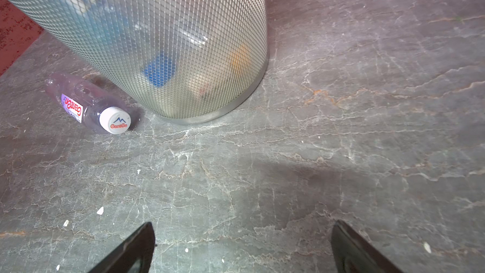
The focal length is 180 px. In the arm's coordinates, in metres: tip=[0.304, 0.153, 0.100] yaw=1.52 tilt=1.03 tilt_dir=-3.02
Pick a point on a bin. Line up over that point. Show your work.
Bin: pixel (166, 27)
Going straight down, the gripper lands at: (264, 238)
Gap right in the image ~ -0.047 m
Gap up in the image ~ 0.132 m
Image right, in the arm's axes = (cos(yaw), sin(yaw)) = (cos(1.52), sin(1.52)) = (0.051, 0.999)
Image up, in the arm's axes = (-sin(yaw), cos(yaw)) = (-0.999, 0.051)
Move = gap right * image right + gap up * image up = -0.047 * (0.051, 0.999) + 0.132 * (-0.999, 0.051) = (-0.134, -0.040) m
New position = tip + move = (0.304, 0.153) + (-0.134, -0.040) = (0.170, 0.113) m
Distance to move = sqrt((-0.134)**2 + (-0.040)**2) = 0.140 m
Already lined up (within 0.02 m)? 0.140 >= 0.02, so no
